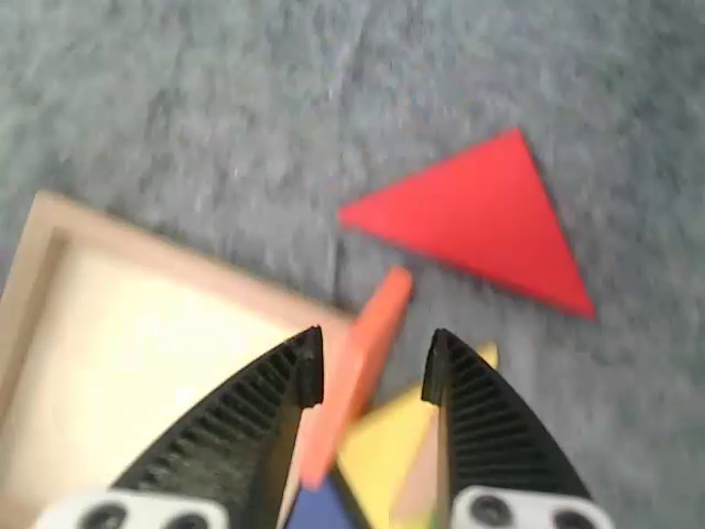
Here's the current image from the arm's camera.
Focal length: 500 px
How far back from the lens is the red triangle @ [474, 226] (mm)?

That's 180 millimeters.

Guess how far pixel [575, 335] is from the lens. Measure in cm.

That's 18.4 centimeters.

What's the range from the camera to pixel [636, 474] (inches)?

Estimated at 7.4 inches.

